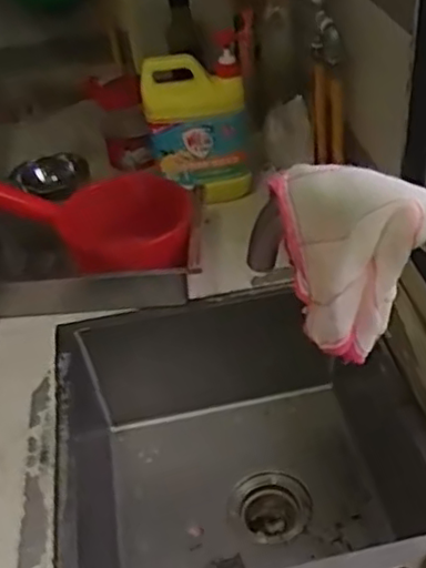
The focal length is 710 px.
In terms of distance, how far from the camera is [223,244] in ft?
3.21

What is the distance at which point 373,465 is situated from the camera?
91.3 centimetres

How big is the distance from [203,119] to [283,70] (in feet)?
0.79

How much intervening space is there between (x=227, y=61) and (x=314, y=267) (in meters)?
0.59

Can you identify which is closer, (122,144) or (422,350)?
(422,350)

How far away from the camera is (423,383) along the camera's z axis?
0.81 meters

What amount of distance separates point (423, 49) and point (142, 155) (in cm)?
49.5

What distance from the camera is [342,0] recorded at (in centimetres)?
90.4

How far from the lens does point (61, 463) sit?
76.1 centimetres

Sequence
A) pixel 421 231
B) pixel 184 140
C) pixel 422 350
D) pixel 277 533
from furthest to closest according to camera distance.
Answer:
pixel 184 140
pixel 277 533
pixel 422 350
pixel 421 231

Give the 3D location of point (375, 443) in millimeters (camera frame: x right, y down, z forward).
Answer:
(217, 212, 927)

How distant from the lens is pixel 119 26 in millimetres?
1433

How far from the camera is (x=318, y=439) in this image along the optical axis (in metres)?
0.98

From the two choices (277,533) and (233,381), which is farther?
(233,381)

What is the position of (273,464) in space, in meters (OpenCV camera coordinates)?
(0.084, 0.249, 0.967)

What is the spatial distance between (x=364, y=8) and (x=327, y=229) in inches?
20.09

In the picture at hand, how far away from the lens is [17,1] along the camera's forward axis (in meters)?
1.38

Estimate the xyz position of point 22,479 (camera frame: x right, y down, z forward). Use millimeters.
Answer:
(-202, 209, 760)

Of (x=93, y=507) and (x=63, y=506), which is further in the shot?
(x=93, y=507)

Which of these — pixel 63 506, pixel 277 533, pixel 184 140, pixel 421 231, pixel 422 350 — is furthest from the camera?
pixel 184 140

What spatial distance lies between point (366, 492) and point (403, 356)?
0.19 meters

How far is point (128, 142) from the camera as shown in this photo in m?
1.12

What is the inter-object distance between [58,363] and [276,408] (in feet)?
1.09
